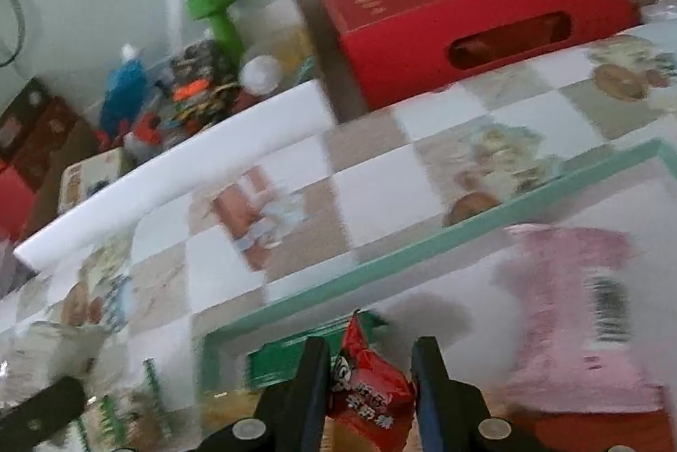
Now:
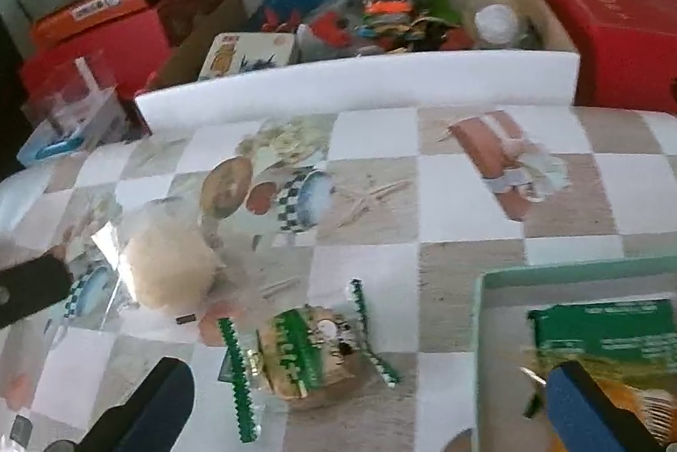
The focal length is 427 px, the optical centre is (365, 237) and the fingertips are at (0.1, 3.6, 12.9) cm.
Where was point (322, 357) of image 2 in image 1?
[124, 424]
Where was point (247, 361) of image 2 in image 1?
[90, 438]
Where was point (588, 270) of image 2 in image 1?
[298, 302]
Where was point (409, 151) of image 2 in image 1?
[182, 236]
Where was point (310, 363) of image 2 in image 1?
[118, 431]
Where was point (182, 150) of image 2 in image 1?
[48, 286]
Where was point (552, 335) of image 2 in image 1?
[257, 373]
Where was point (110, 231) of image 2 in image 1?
[5, 368]
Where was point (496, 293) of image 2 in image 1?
[227, 345]
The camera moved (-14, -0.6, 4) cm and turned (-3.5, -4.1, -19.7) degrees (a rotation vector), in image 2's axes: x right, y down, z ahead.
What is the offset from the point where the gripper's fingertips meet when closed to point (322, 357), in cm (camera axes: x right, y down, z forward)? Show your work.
Same point in image 1: (124, 424)
Lens distortion: too large to triangulate
Depth: about 18.8 cm
Right of the camera: about -2.0 cm
Down from the camera: about 5.5 cm
From the fingertips = (right, down, depth) - fingertips = (-2.0, 5.5, 18.8) - (0.1, 3.6, 12.9) = (-2.1, 1.9, 5.9) cm
Between the fingers? no
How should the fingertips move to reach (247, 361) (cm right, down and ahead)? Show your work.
Same point in image 1: (90, 438)
Lens distortion: too large to triangulate
Depth: about 19.3 cm
Right of the camera: about -5.7 cm
Down from the camera: about 6.0 cm
From the fingertips = (right, down, depth) - fingertips = (-5.7, 6.0, 19.3) - (0.1, 3.6, 12.9) = (-5.8, 2.4, 6.4) cm
Between the fingers? no
